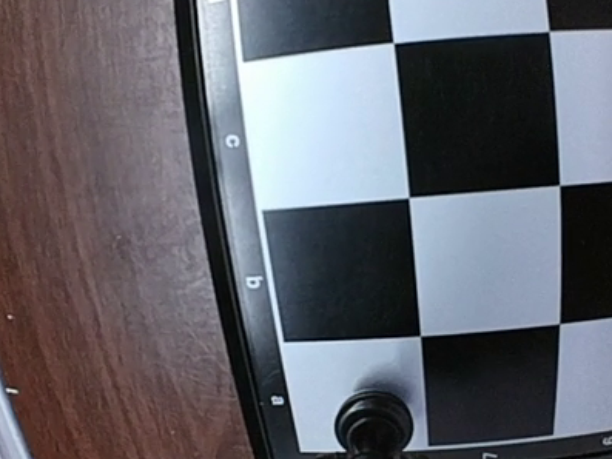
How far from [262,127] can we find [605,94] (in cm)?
7.1

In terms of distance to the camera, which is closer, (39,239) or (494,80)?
(494,80)

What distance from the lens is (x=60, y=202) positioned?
144 mm

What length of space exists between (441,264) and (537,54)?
0.156 feet

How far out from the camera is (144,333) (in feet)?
0.49

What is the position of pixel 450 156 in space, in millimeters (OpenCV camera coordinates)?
(29, -15, 101)

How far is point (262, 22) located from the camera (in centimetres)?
10.2

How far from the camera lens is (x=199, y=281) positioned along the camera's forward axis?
14.0cm

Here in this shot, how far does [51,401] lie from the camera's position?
0.550 feet

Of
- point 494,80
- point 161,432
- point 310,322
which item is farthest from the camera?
point 161,432

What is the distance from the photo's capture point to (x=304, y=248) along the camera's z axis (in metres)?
0.11

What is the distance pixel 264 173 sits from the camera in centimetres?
11.0

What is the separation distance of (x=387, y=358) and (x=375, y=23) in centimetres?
7.3

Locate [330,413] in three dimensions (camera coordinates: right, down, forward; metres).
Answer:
(0.005, 0.045, 0.123)

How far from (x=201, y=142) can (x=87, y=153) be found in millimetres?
47

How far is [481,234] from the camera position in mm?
104

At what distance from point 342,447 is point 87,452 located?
11.1 centimetres

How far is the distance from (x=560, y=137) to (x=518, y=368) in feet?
0.17

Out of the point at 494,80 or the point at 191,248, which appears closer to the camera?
the point at 494,80

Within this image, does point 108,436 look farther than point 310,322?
Yes

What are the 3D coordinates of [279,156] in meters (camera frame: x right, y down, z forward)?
(-0.006, -0.015, 0.109)

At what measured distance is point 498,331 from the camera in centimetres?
10.9

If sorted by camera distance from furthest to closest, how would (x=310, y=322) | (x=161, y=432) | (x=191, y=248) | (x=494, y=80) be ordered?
1. (x=161, y=432)
2. (x=191, y=248)
3. (x=310, y=322)
4. (x=494, y=80)
